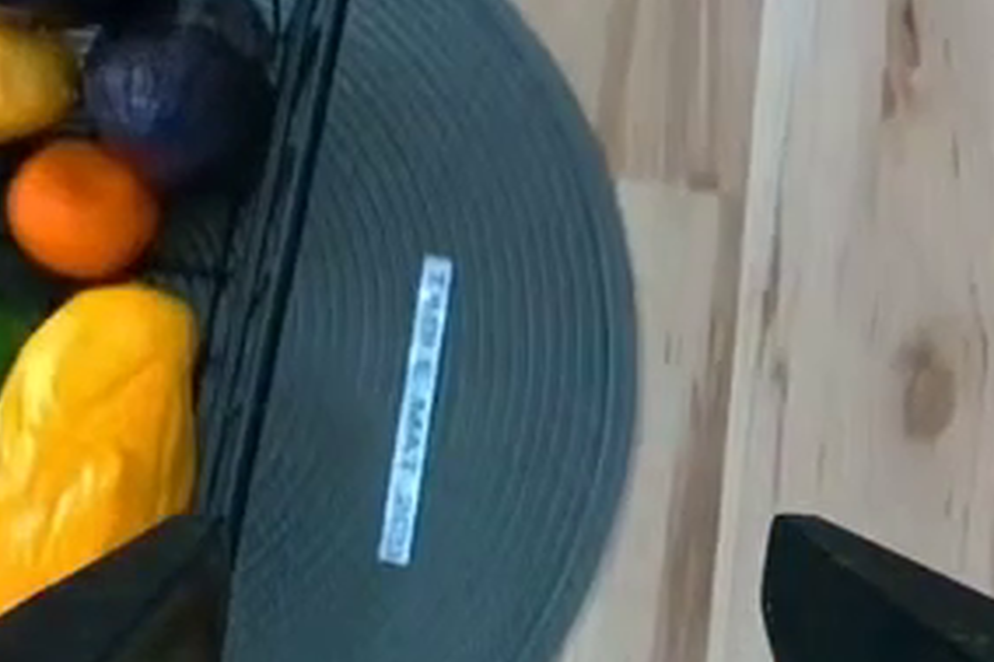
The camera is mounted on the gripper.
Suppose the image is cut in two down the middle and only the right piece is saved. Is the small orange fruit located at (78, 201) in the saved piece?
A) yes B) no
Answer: B
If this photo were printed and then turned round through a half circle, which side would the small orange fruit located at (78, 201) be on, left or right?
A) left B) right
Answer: B
